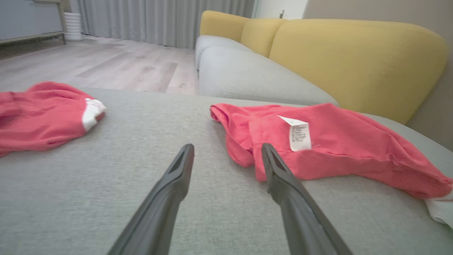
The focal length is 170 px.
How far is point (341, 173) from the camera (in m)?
0.22
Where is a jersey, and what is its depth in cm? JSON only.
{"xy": [336, 145], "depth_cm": 21.5}
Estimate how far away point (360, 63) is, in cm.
70.3
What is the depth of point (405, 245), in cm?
17.0
